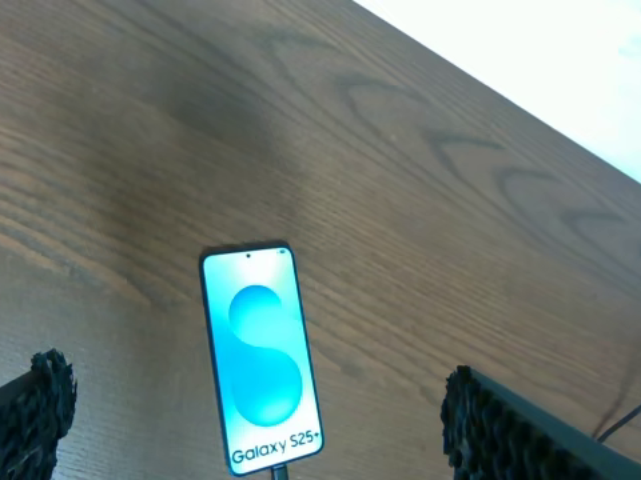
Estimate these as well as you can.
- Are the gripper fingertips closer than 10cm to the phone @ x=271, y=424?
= no
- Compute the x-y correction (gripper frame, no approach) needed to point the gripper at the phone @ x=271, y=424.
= 1.0cm right and 18.3cm down
